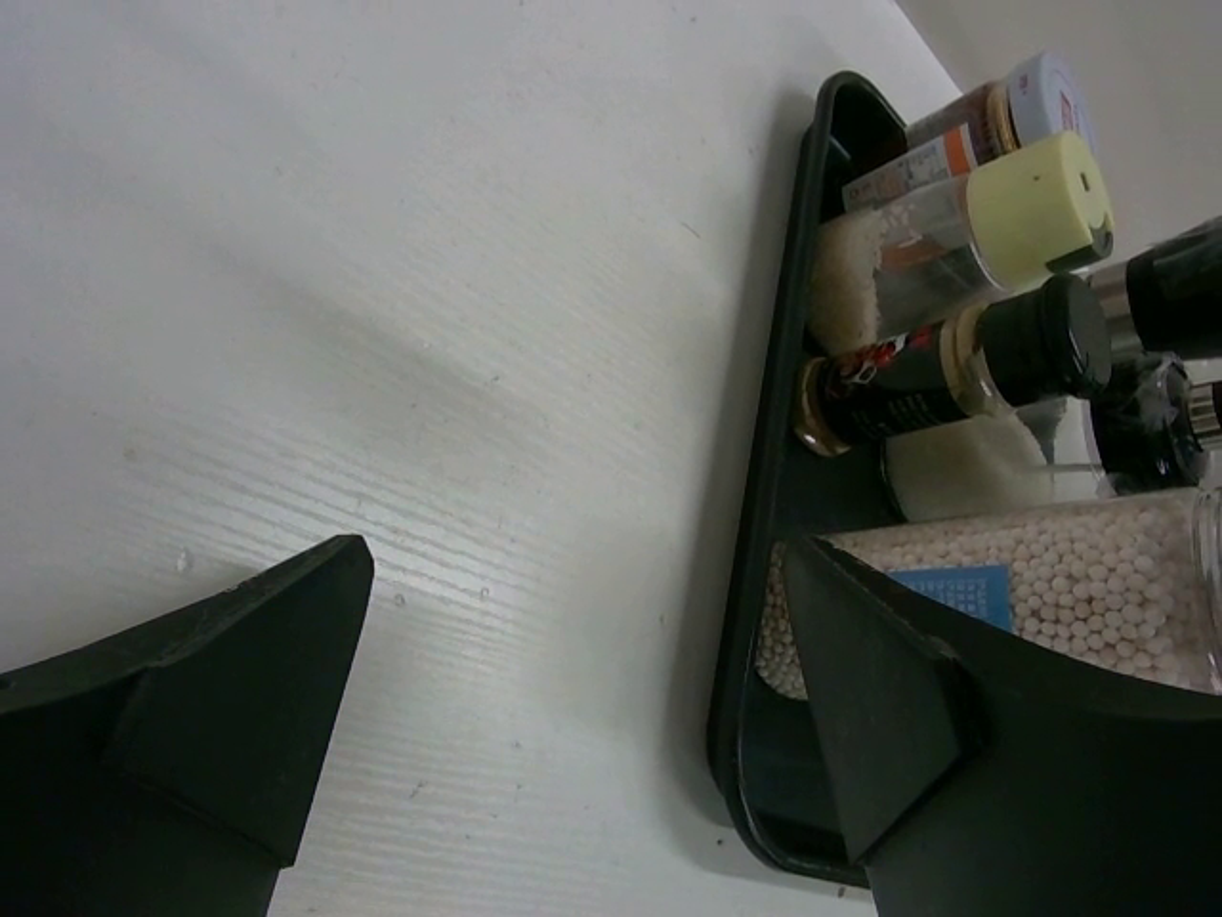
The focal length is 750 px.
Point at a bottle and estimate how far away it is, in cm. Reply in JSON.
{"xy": [1028, 348], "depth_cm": 23.2}
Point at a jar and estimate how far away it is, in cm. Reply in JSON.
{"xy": [1110, 583], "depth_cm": 18.0}
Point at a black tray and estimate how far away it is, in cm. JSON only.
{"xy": [766, 759], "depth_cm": 25.7}
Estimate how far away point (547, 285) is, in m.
0.234
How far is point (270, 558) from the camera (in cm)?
16.8
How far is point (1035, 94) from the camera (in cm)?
28.6
